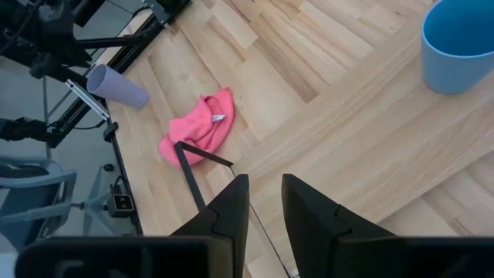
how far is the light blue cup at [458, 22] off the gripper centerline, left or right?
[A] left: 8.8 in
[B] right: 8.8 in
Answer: B
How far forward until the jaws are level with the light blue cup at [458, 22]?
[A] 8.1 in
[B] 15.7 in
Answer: A
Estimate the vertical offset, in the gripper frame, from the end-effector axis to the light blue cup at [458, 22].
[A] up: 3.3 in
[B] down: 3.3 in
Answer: A
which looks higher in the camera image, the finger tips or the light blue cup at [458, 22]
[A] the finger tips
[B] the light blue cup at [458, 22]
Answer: B
